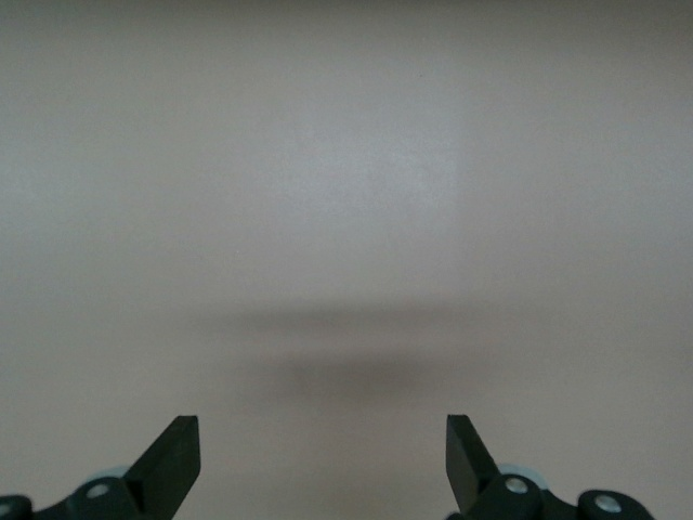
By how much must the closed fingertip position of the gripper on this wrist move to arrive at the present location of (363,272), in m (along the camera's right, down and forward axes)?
(0.027, -0.053, 0.355)

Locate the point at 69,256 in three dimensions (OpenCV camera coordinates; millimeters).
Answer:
(-355, -11, 527)

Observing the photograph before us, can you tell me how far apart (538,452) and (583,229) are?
0.29 metres

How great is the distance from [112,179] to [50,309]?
18.6cm

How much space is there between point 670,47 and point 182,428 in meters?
0.64

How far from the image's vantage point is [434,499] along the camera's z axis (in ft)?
1.78

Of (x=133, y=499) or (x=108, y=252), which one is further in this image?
(x=108, y=252)

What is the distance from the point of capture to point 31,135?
51.5cm

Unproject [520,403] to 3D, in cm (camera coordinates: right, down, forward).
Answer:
(21.6, 17.6, 52.8)

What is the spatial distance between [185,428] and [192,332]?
419mm

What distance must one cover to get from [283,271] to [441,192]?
0.22 meters

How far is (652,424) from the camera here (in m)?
0.53

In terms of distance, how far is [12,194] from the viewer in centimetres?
52.2

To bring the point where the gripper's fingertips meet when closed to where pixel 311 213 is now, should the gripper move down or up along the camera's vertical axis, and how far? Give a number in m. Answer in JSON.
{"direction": "up", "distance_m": 0.124}

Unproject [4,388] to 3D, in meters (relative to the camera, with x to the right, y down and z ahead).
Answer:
(-0.450, 0.161, 0.544)

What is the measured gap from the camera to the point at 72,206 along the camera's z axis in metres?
0.52

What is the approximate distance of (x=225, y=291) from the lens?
52.6 centimetres

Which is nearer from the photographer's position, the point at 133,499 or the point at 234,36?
the point at 133,499

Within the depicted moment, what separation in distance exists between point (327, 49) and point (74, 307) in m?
0.45

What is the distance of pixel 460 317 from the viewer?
1.710 ft

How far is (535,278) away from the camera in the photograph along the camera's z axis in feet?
1.69

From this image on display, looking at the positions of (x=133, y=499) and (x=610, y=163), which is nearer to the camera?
(x=133, y=499)

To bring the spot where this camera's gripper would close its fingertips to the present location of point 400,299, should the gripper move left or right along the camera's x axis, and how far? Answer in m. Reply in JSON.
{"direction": "right", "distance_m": 0.073}

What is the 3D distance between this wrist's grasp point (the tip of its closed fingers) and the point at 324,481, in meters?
0.44

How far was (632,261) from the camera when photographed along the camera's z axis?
51.0 centimetres
